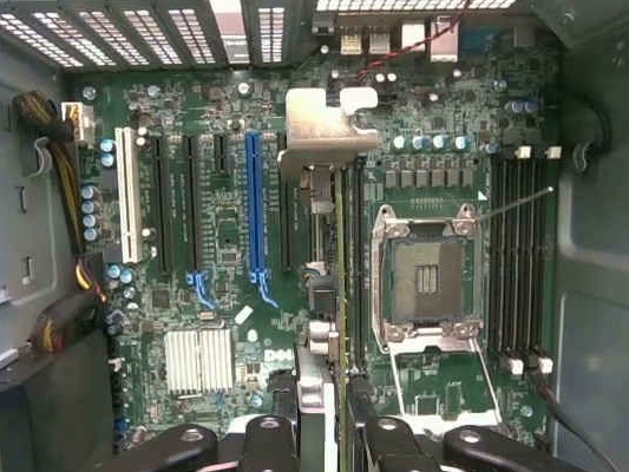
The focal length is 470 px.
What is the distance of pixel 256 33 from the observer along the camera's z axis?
0.795 ft

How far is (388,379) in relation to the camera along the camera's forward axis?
326mm

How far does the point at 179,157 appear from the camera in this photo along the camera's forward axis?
0.993 feet

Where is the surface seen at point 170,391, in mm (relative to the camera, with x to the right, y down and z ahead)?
(-98, 106, 308)

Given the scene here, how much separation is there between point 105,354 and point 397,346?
0.189 meters

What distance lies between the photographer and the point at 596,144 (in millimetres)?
294

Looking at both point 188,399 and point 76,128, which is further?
point 188,399

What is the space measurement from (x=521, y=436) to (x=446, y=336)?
0.099 meters

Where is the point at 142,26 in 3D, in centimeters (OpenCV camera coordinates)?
(-8.4, -10.2, 22.3)

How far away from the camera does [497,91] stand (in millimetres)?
319

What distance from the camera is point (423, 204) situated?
12.55 inches

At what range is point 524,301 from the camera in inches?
12.89

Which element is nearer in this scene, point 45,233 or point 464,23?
point 45,233

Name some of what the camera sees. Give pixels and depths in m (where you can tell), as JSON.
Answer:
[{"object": "open processor socket", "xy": [427, 273], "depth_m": 0.322}, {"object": "gpu", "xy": [321, 302]}, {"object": "motherboard", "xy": [209, 231], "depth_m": 0.308}]

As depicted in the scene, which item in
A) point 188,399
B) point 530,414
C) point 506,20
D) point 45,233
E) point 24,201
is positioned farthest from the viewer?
point 530,414

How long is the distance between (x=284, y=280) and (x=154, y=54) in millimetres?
161

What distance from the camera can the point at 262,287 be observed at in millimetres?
300

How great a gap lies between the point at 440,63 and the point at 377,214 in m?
0.101
